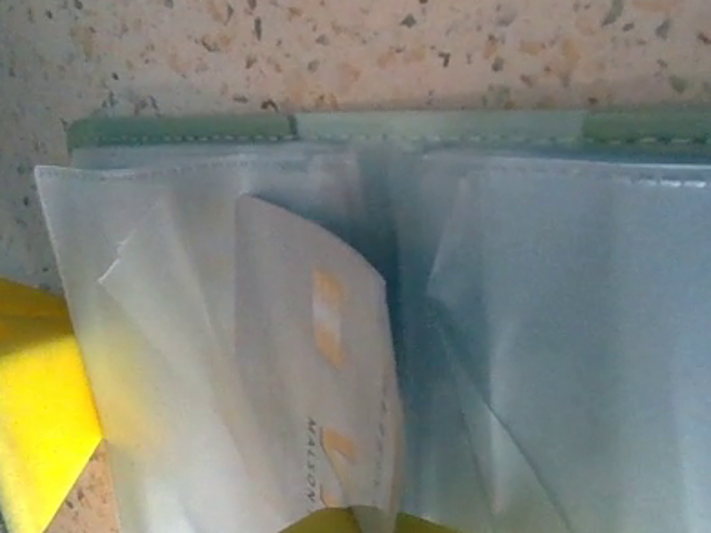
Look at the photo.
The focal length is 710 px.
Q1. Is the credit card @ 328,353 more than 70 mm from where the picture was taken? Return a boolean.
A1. true

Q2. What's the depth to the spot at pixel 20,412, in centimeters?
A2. 11.3 cm

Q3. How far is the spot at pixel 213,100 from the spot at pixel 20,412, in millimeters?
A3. 58 mm

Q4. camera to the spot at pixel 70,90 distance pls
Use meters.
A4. 0.140 m

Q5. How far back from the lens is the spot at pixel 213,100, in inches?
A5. 4.6 in

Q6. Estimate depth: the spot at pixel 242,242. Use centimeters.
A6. 10.7 cm

